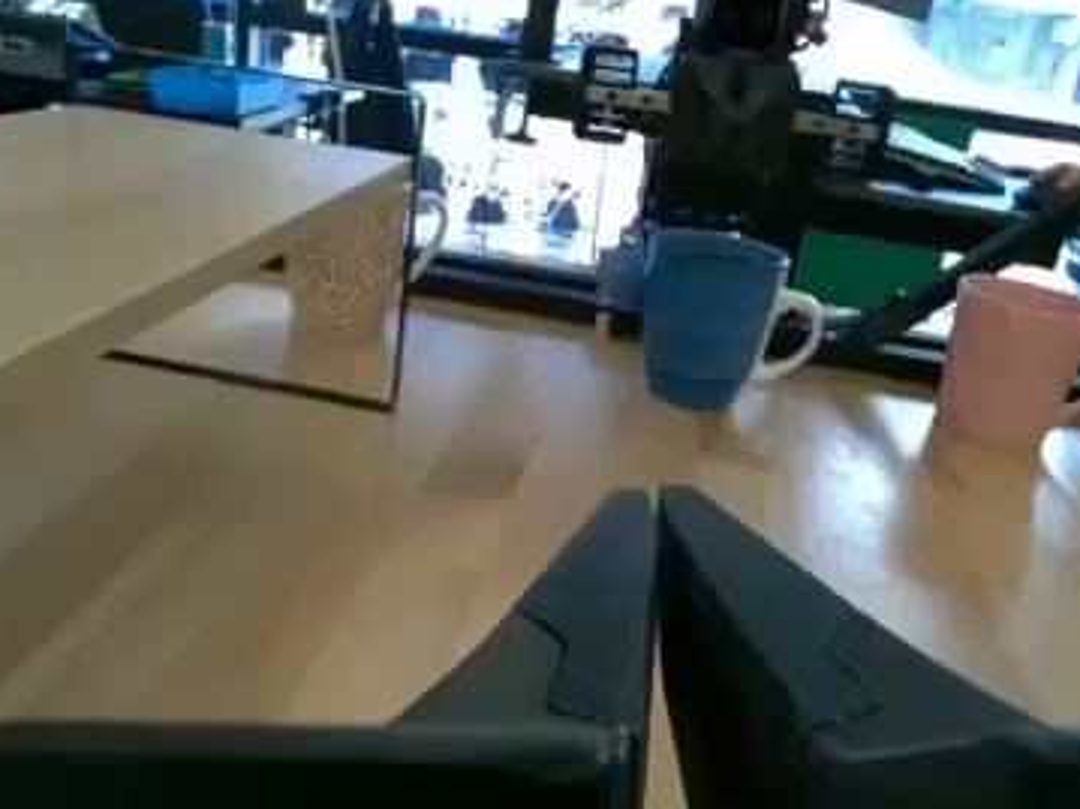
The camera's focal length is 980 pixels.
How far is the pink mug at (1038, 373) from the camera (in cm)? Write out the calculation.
True span ≈ 10.7 cm
Edge pixels: (1023, 445), (1057, 292)
Apparent span = sqrt((1057 - 1023)^2 + (445 - 292)^2) = 157 px
Depth = focal length * true span / apparent span = 980 * 10.7 / 157 = 66.8 cm
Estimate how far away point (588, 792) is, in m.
0.035
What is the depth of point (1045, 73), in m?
2.404
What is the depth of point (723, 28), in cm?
56.6
